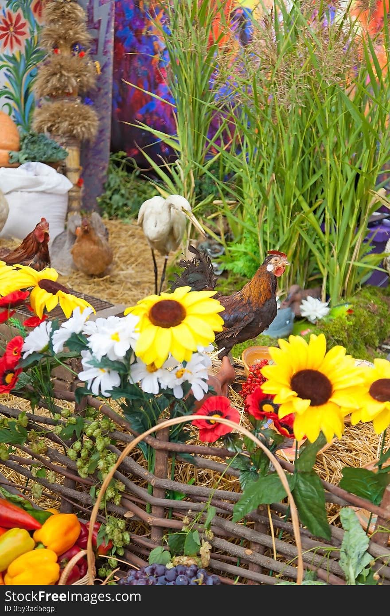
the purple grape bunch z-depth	1.5 meters
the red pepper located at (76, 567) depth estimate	1.6 meters
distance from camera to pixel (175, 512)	1.6 meters
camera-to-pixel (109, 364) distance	1.5 meters
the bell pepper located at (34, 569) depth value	1.6 meters
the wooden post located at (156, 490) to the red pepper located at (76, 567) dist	0.2 meters
